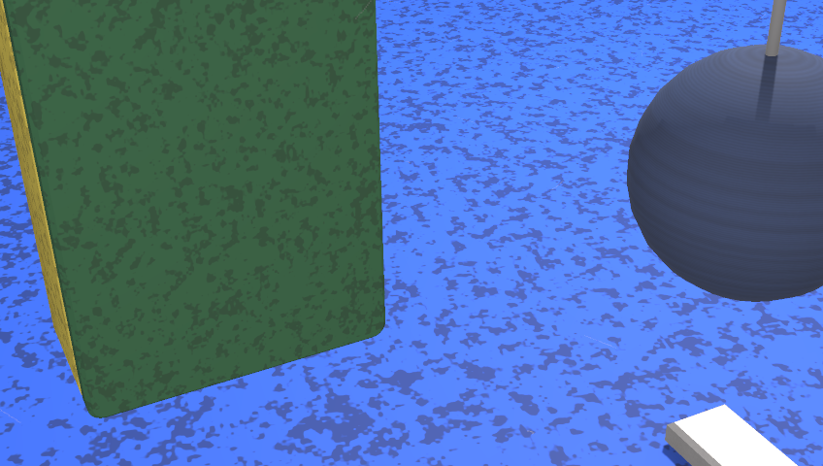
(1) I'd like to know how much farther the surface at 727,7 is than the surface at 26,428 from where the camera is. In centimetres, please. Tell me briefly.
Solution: My estimate is 49.0 centimeters.
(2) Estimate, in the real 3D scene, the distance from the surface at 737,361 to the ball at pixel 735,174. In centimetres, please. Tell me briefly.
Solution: Estimated: 26.7 centimeters.
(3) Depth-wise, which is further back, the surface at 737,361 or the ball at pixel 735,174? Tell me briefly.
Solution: The surface at 737,361, I'd say.
